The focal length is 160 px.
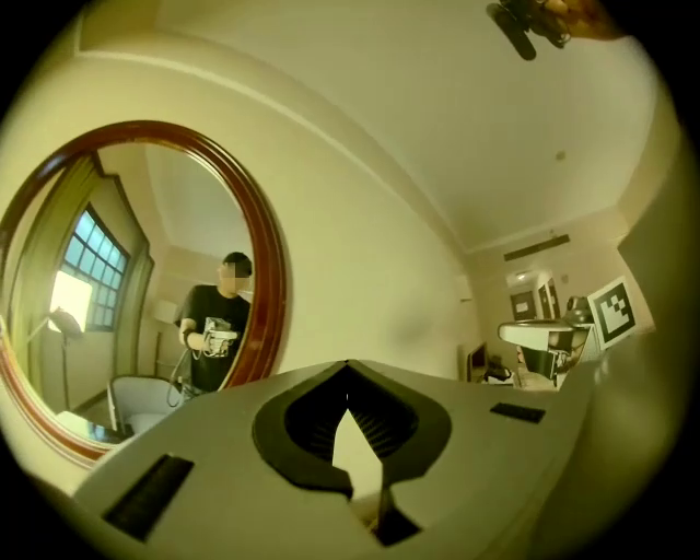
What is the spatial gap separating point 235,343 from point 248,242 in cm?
22.3

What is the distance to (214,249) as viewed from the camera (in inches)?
11.50

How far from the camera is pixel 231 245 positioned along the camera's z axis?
31.8cm

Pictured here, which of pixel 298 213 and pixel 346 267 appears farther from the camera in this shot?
pixel 346 267

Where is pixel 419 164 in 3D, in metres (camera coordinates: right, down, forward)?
(0.720, -1.104, 1.353)

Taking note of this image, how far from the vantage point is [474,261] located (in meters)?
2.93

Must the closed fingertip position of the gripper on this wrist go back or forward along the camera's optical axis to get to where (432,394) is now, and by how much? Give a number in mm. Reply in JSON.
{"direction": "back", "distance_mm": 48}

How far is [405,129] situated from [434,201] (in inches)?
41.06

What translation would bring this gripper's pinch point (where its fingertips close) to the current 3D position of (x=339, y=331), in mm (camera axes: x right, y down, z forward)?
(-26, 104, 352)

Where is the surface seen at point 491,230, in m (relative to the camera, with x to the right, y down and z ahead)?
(2.463, -0.799, 2.204)

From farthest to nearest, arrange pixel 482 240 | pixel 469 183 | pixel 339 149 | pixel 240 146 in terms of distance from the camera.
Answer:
1. pixel 482 240
2. pixel 469 183
3. pixel 339 149
4. pixel 240 146

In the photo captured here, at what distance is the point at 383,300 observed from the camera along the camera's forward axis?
63.7cm

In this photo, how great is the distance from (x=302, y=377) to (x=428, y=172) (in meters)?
1.94

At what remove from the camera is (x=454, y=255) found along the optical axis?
6.618ft

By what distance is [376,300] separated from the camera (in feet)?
1.99

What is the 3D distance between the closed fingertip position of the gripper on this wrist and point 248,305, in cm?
29.5

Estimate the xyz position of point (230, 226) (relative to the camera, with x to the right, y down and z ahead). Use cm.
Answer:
(-26.2, -11.5, 32.3)

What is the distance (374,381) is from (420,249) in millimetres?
1147

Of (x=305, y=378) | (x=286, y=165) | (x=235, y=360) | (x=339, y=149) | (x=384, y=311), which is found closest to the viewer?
(x=305, y=378)

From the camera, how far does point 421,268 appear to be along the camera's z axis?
1.00 metres

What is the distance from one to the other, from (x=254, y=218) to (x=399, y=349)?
68.4 centimetres

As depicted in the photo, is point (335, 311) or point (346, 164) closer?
point (335, 311)

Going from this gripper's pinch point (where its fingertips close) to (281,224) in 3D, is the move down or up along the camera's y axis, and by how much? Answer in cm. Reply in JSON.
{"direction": "up", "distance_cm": 19.5}

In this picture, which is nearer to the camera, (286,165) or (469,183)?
(286,165)

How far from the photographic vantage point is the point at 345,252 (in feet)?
1.83

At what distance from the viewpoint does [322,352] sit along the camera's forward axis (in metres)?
0.41

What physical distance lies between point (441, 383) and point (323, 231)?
0.50 m
